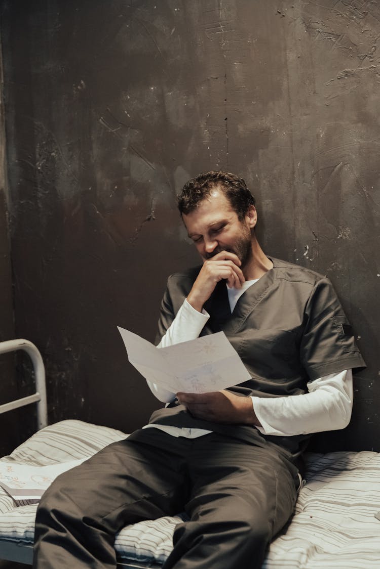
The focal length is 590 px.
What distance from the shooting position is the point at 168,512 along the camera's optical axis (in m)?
1.51

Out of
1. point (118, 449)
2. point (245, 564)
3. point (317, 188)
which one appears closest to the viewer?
point (245, 564)

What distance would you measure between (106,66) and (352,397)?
1.46m

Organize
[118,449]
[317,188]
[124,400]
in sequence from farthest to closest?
[124,400] → [317,188] → [118,449]

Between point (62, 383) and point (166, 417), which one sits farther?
point (62, 383)

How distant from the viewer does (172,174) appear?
210 centimetres

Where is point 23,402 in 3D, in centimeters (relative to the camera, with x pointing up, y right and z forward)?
(-43, -60, 212)

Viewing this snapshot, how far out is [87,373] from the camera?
2.33 meters

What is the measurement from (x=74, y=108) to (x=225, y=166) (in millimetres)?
674

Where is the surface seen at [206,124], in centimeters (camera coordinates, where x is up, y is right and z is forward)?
(55, 6, 202)

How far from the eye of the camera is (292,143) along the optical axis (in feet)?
6.24

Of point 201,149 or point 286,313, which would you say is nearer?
point 286,313

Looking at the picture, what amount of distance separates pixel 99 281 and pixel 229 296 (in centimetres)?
70

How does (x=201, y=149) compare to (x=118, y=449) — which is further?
(x=201, y=149)

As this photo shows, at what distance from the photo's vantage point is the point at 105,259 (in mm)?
2248

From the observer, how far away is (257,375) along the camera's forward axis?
1632 mm

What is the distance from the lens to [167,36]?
6.75 ft

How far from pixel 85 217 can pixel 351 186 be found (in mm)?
1006

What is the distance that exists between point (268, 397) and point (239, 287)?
33 cm

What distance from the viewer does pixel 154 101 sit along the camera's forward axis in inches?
82.8

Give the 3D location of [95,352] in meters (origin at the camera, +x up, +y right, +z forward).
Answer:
(-0.27, -0.37, 2.31)

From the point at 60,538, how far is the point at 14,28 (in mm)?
1938

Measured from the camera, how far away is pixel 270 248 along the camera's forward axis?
6.45ft
